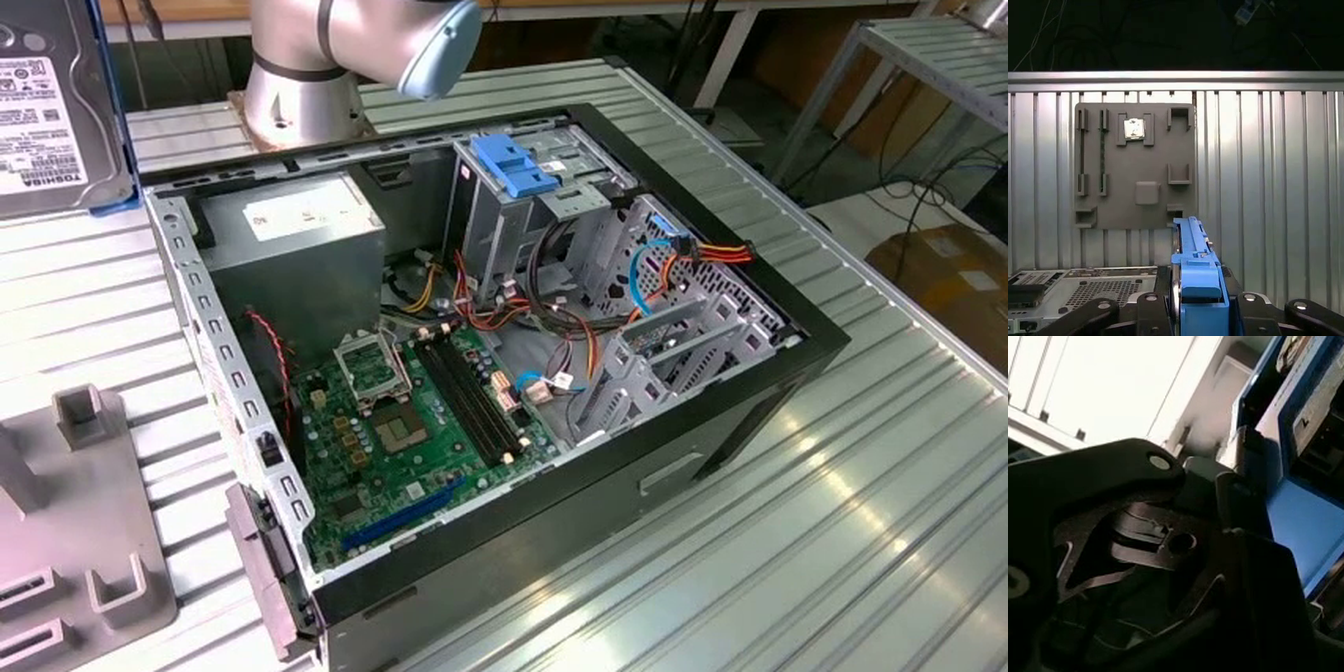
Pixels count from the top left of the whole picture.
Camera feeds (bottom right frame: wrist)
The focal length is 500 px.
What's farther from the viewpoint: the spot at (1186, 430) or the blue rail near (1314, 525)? the spot at (1186, 430)
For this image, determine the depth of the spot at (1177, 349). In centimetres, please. 47.1 cm
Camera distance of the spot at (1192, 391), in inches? 19.2 in
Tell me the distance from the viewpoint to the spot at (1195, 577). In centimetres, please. 11.2 cm
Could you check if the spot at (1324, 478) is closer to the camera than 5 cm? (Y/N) N
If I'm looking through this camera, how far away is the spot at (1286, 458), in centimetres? 13.4 cm
